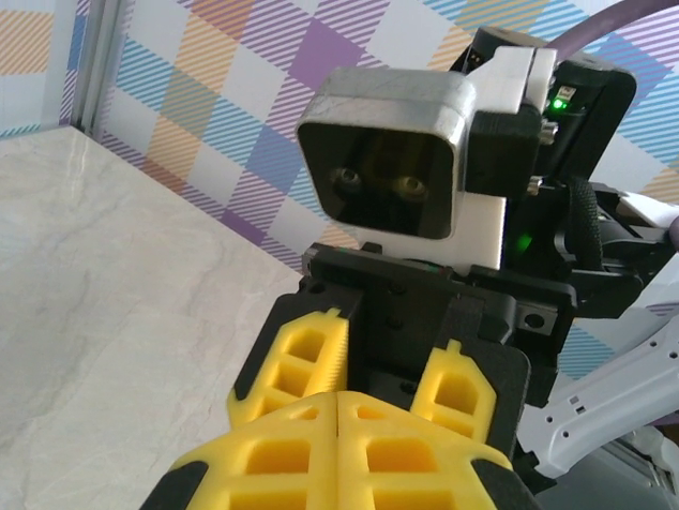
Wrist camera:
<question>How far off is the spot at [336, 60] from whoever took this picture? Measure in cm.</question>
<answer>The camera is 62.0 cm from the spot at [336, 60].</answer>
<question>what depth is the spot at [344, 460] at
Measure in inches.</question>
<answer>About 2.5 in from the camera.</answer>
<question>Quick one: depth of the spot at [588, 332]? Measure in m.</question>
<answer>It's 0.699 m away.</answer>
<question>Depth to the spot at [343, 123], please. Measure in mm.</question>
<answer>That's 103 mm.</answer>
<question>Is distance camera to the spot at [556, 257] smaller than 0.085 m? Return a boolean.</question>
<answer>false</answer>
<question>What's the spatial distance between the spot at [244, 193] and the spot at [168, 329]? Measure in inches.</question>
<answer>About 12.9 in, straight-line.</answer>
